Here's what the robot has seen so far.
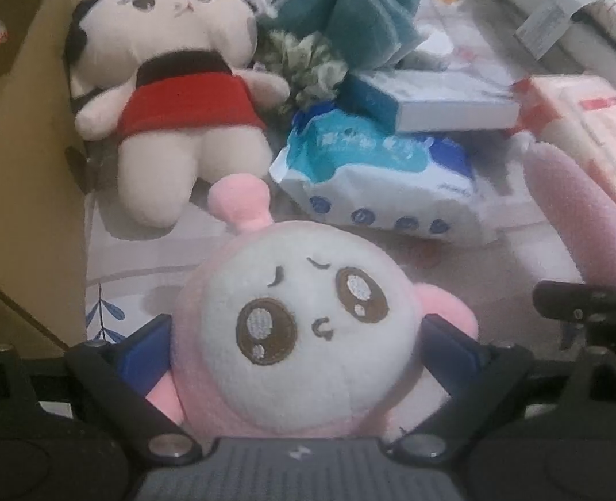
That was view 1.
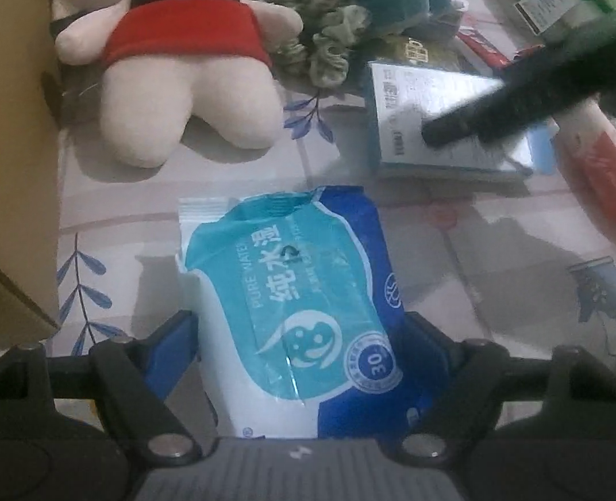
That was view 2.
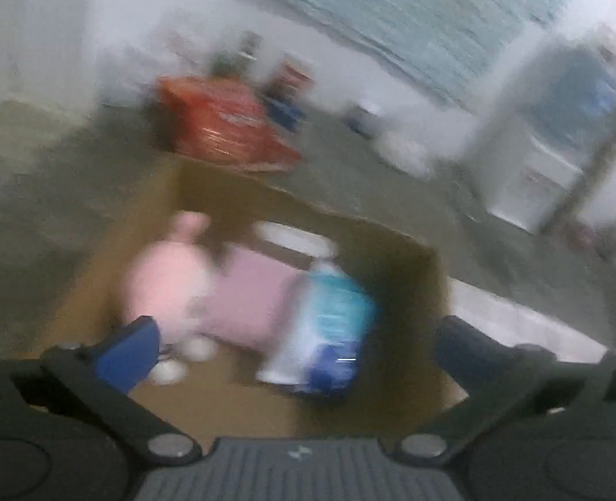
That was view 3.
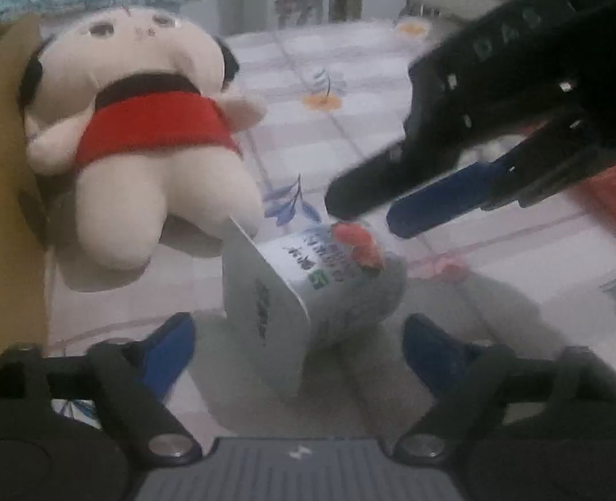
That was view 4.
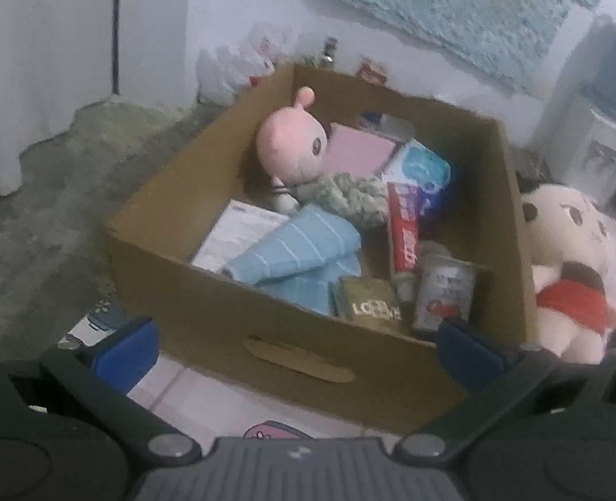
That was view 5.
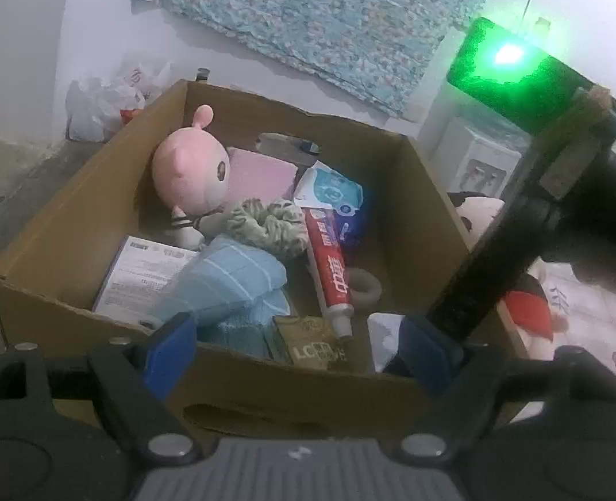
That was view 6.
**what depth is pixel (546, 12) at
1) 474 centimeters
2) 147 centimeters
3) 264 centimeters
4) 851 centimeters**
2

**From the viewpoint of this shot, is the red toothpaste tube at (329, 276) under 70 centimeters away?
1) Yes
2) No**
1

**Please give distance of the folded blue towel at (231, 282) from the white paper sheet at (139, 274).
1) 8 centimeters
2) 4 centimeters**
1

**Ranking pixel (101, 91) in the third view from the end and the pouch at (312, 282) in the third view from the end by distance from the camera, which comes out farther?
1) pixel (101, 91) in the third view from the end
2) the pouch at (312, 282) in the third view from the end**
1

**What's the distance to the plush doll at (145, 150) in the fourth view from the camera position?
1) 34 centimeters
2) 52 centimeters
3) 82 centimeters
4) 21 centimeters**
4

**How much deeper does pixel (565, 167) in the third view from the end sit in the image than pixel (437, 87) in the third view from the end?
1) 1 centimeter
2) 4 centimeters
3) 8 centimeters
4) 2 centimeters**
2

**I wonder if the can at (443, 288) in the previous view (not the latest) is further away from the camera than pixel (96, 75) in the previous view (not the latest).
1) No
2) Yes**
1

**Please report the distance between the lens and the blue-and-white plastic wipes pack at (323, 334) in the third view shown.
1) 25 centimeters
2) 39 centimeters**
2

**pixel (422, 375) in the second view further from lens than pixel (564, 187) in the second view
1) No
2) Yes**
1

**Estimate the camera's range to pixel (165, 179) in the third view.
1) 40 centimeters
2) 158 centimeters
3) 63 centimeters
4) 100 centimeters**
1

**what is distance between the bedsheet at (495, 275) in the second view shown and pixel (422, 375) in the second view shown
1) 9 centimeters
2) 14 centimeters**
2

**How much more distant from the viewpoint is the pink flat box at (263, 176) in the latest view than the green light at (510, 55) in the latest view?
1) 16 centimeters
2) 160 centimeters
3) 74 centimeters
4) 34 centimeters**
4

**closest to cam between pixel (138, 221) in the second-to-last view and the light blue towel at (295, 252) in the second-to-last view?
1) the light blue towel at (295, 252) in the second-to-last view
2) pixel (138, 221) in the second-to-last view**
2

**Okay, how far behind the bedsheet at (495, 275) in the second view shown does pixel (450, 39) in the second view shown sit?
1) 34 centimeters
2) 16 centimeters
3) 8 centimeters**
3

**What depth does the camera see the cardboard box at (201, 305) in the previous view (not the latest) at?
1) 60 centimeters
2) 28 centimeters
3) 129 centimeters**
2

